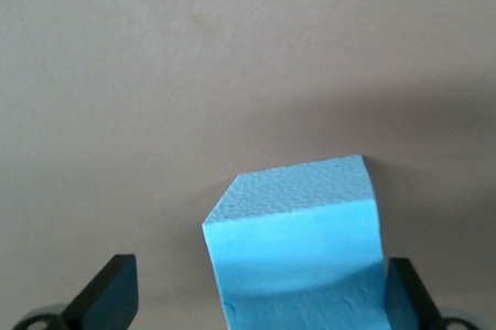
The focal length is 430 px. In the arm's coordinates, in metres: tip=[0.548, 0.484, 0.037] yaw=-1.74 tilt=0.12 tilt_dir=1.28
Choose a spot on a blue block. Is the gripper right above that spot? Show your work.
Blue block: at (304, 275)
Spot straight below the gripper: (265, 266)
Offset right in the image ≈ 0.018 m
Offset up in the image ≈ 0.008 m (measured parallel to the ground, though from here the point appears below the landing spot)
Image right, in the arm's axes = (cos(yaw), sin(yaw)) = (cos(-1.74), sin(-1.74)) = (-0.168, -0.986)
Image up, in the arm's axes = (-sin(yaw), cos(yaw)) = (0.986, -0.168)
Move = offset right · image right + offset up · image up = 0.018 · (-0.168, -0.986) + 0.008 · (0.986, -0.168) = (0.005, -0.019) m
Goal = tip + move = (0.548, 0.484) + (0.005, -0.019) = (0.553, 0.465) m
Length of the move = √(0.005² + (-0.019)²) = 0.01965 m
Lined up (within 0.02 m)? 0.01965 < 0.02, so yes
